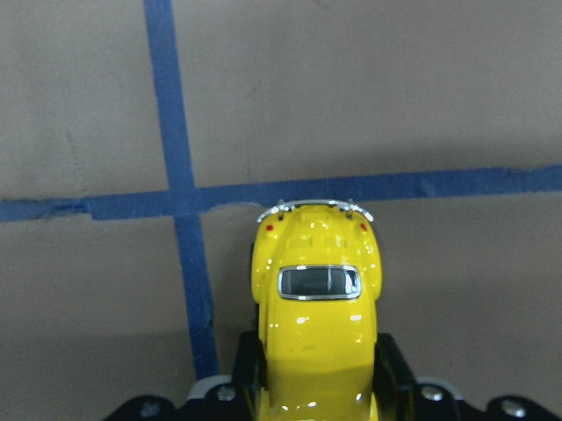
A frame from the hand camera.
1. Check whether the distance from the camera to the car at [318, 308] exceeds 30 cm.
no
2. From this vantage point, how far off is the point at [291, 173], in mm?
about 157 mm
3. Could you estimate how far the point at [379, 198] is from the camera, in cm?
about 16 cm
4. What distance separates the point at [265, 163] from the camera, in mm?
about 156 mm
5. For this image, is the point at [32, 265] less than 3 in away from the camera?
no
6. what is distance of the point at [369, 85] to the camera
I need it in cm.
about 15 cm
